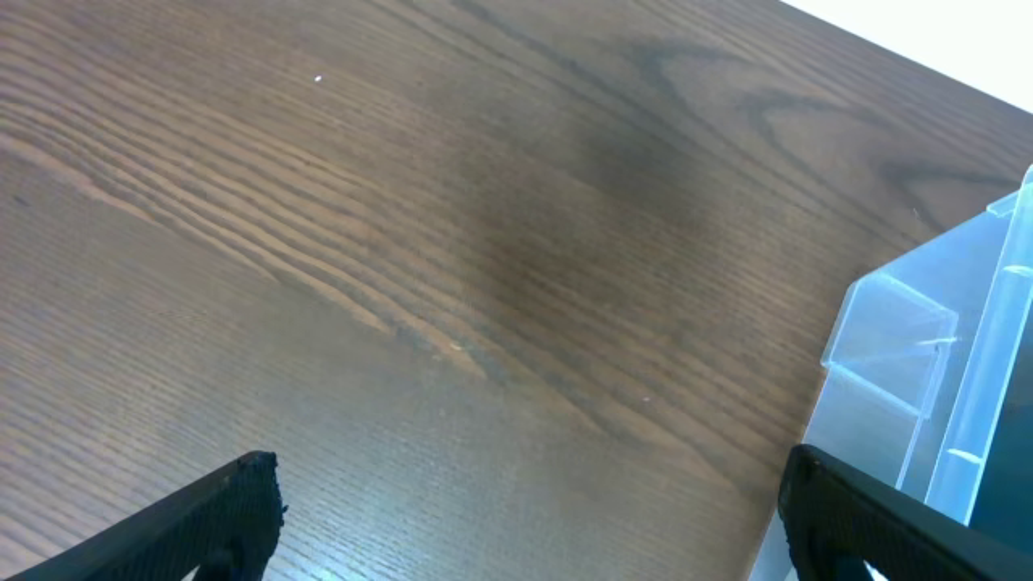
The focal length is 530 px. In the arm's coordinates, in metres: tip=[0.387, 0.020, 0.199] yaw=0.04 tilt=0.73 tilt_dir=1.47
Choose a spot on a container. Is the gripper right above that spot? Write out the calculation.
Container: pixel (920, 357)
Where the gripper would land: (471, 447)
Error right in the picture ≈ 0.285 m
Error up in the picture ≈ 0.057 m
Picture right, in the arm's axes = (cos(yaw), sin(yaw)) = (cos(0.04), sin(0.04)) = (0.999, 0.040)
Picture up, in the arm's axes = (-sin(yaw), cos(yaw)) = (-0.040, 0.999)
Move = error right × picture right + error up × picture up = 0.285 × (0.999, 0.040) + 0.057 × (-0.040, 0.999) = (0.282, 0.068) m
Goal = tip + move = (0.387, 0.020) + (0.282, 0.068) = (0.669, 0.088) m
Distance to move = √(0.282² + 0.068²) = 0.290 m
Lined up (within 0.02 m)? 0.290 ≥ 0.02, so no
